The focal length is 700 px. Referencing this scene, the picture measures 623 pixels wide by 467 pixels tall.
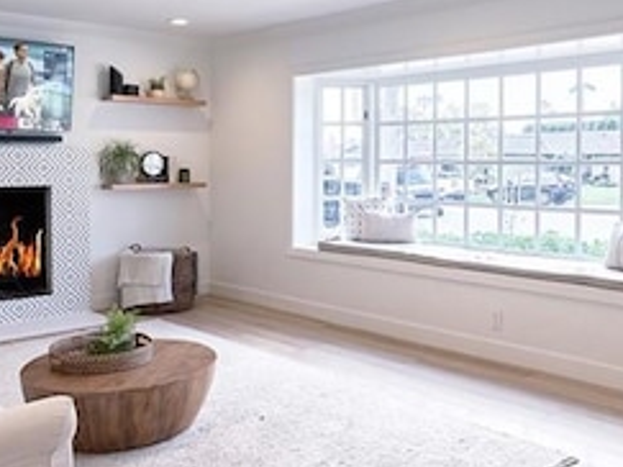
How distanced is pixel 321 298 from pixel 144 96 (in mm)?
2291

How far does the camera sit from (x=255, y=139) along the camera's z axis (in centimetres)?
604

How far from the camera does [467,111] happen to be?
5.14 m

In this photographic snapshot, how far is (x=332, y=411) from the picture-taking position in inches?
138

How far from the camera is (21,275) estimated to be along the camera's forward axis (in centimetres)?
570

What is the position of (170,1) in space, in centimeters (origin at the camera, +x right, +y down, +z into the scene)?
(-96, -162, 478)

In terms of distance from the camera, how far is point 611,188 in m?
4.32

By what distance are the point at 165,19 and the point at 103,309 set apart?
2.41 meters

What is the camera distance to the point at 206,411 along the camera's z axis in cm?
354

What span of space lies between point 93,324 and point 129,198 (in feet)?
3.79

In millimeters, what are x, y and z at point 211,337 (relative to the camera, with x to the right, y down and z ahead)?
(-683, 709, 5051)

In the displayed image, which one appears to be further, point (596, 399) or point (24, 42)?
point (24, 42)

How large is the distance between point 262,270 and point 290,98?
4.90ft

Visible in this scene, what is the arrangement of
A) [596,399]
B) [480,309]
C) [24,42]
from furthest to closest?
[24,42] → [480,309] → [596,399]

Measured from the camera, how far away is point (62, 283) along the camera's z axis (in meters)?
5.73

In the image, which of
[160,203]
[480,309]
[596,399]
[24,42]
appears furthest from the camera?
[160,203]

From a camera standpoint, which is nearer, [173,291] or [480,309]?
[480,309]

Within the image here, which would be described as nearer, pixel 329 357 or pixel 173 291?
pixel 329 357

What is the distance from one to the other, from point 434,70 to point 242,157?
6.28ft

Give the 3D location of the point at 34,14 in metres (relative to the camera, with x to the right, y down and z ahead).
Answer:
(-2.06, -1.67, 5.28)

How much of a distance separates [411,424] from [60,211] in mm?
3545

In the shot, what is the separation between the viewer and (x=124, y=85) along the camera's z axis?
5891mm

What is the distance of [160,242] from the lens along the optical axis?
6.31m
